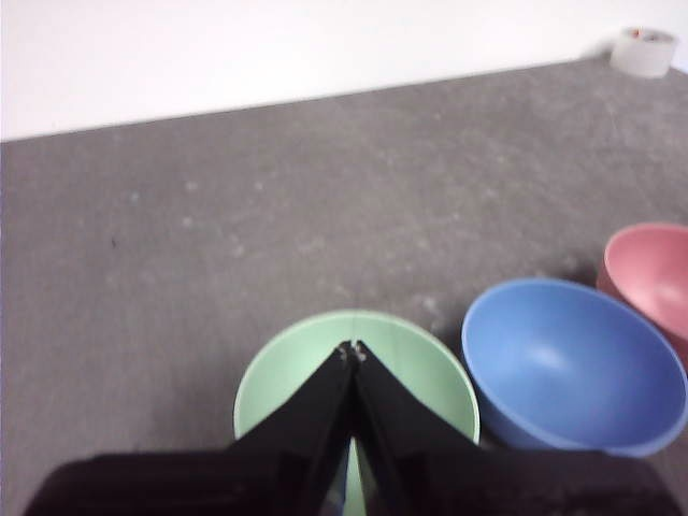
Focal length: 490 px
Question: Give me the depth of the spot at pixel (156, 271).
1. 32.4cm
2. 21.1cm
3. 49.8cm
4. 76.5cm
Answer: 3.

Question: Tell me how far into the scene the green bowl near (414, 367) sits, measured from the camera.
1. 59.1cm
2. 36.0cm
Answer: 2.

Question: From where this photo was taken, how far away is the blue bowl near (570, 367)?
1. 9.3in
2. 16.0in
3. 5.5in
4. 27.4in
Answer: 2.

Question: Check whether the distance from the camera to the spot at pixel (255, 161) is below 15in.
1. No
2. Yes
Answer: 1.

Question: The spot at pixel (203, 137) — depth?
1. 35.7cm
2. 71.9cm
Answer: 2.

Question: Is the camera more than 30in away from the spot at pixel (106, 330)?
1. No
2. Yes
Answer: 1.

